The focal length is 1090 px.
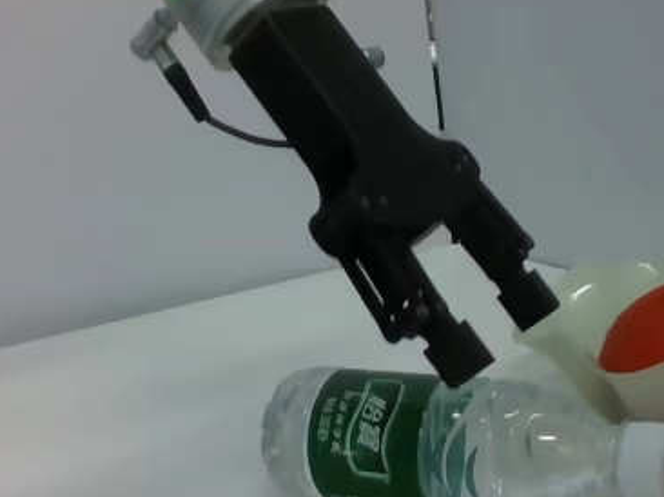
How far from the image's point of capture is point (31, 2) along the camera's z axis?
83.6 centimetres

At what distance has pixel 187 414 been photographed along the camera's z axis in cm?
63.8

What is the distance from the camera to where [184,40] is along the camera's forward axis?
874 millimetres

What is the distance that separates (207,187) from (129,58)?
4.58 inches

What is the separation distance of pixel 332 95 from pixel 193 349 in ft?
1.357

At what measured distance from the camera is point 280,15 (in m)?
0.392

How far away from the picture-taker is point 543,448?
0.428m

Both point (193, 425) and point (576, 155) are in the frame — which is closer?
point (193, 425)

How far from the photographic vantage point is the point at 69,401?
2.265 ft

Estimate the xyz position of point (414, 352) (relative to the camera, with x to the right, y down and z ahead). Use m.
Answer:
(0.052, 0.066, 0.689)

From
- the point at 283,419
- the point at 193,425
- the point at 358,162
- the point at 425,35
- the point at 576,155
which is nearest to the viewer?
the point at 358,162

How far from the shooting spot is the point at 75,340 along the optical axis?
0.833 m

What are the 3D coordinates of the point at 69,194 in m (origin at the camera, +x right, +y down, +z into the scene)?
(-0.200, -0.041, 0.866)

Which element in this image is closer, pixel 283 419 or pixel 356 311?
pixel 283 419

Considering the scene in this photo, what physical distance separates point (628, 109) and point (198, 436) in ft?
1.182

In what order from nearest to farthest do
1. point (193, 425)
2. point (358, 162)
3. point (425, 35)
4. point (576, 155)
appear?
point (358, 162) < point (193, 425) < point (576, 155) < point (425, 35)

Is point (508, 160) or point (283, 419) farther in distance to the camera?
point (508, 160)

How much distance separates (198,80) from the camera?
883 millimetres

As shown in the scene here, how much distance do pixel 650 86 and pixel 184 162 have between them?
37.5 cm

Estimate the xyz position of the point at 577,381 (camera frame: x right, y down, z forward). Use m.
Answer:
(0.115, 0.063, 0.509)

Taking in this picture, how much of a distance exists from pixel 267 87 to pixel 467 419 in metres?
0.152

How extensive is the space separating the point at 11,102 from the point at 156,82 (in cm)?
10.7

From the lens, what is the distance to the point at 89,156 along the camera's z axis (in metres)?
0.867
